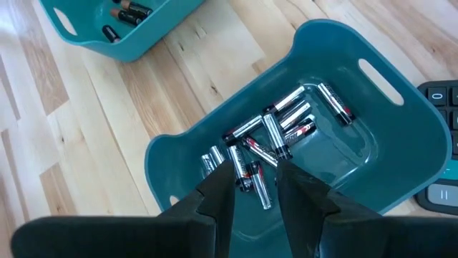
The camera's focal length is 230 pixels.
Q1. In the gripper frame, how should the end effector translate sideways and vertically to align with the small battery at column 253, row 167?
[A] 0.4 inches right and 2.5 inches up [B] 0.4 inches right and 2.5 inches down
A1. [B]

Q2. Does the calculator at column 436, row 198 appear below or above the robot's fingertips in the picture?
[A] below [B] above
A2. [A]

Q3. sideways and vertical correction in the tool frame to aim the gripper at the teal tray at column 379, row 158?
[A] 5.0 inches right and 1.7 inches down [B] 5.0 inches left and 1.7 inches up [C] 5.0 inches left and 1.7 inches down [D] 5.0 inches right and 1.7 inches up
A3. [A]

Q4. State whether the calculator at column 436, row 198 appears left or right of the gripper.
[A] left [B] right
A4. [B]

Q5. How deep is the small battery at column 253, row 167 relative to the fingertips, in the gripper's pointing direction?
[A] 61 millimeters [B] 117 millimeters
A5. [B]

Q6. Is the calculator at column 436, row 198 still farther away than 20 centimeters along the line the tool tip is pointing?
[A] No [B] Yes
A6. [A]

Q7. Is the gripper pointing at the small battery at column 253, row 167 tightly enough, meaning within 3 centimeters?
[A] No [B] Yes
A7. [A]

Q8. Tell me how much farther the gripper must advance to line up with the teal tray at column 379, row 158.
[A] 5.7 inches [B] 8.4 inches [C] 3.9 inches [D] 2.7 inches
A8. [C]

